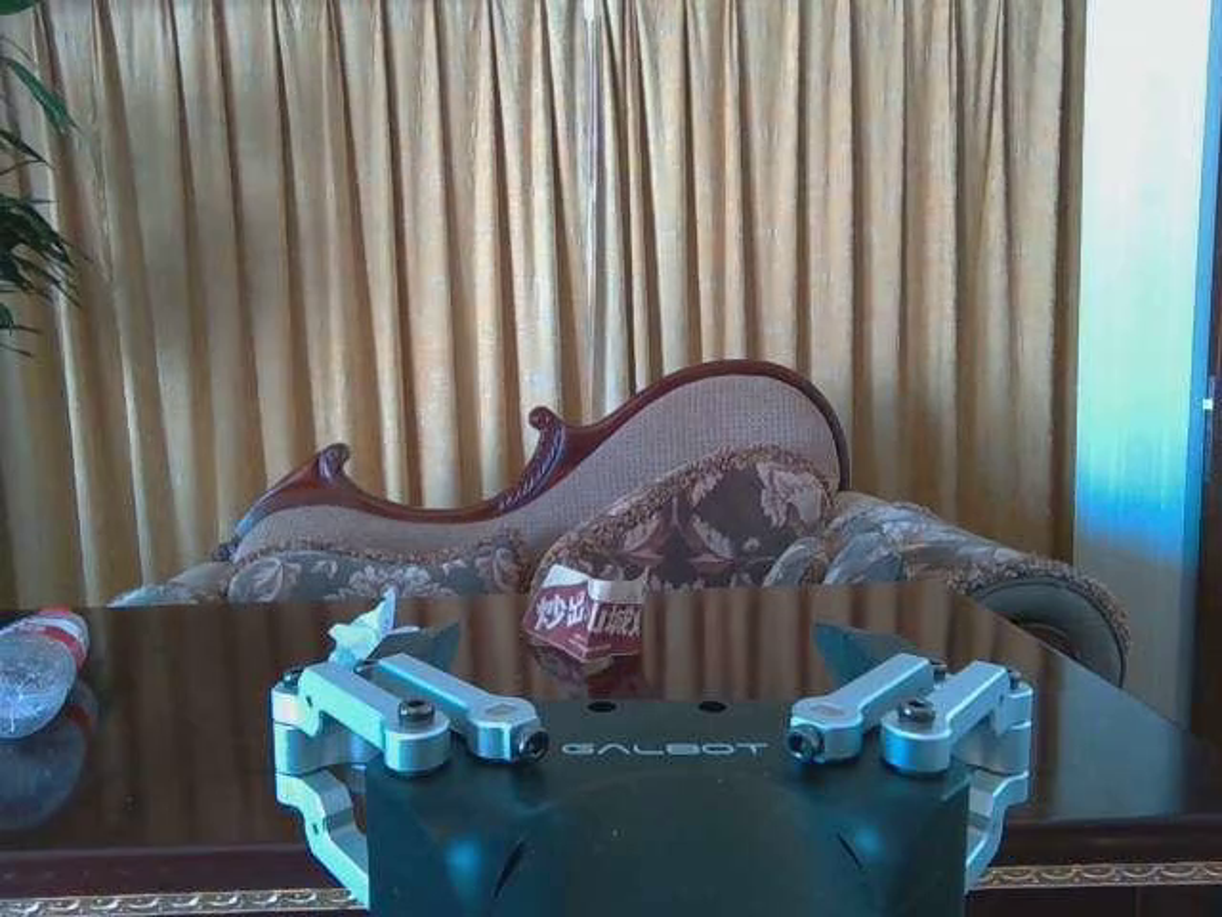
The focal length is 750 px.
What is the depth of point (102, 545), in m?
2.529
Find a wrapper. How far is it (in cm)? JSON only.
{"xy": [585, 625], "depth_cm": 62.6}
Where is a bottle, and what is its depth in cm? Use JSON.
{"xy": [31, 671], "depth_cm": 51.8}
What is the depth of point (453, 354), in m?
2.499
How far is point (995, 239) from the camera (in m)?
2.517
